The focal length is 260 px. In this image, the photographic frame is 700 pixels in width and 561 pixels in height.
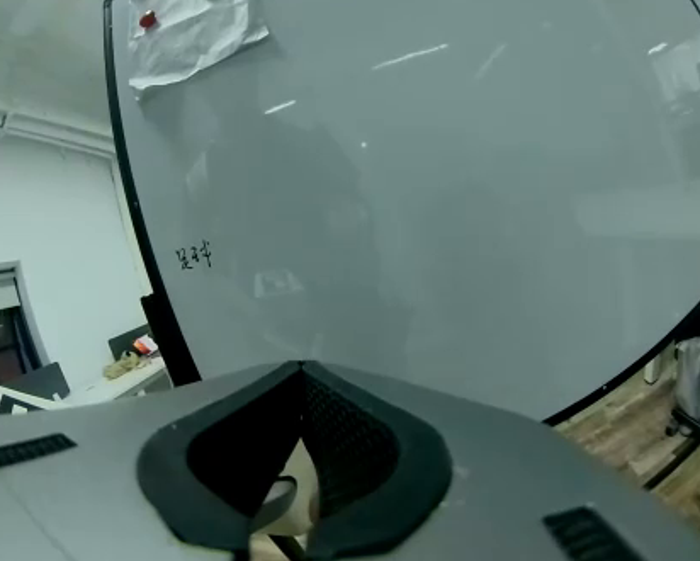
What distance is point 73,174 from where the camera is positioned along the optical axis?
141.0 cm

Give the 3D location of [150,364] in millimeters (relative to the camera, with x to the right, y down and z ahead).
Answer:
(-1368, 648, 1467)

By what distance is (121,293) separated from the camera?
1.777 meters

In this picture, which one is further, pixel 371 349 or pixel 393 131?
pixel 371 349

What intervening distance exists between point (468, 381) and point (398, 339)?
94 millimetres

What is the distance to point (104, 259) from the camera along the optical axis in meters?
1.663

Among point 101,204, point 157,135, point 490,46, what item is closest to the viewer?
point 490,46

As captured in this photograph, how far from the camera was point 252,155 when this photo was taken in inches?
9.00

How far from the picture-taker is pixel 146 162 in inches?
9.09

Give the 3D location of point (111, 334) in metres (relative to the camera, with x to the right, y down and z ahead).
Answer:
(-1.934, 0.525, 1.587)

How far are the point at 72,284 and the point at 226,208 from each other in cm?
230.7

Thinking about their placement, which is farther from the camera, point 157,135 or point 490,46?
point 157,135

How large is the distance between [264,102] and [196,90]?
0.307 feet

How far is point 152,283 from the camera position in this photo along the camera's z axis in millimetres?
262

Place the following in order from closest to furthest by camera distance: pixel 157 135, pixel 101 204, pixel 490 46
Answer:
pixel 490 46 → pixel 157 135 → pixel 101 204

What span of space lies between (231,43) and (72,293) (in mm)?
2343

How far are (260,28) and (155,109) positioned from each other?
0.165 metres

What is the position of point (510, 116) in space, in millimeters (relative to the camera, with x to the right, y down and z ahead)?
(170, -157, 214)

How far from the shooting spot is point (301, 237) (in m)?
0.245

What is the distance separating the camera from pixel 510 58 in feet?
0.653

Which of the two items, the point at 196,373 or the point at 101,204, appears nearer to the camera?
the point at 196,373

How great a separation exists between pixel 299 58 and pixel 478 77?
187mm

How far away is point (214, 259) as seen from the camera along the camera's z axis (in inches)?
9.96
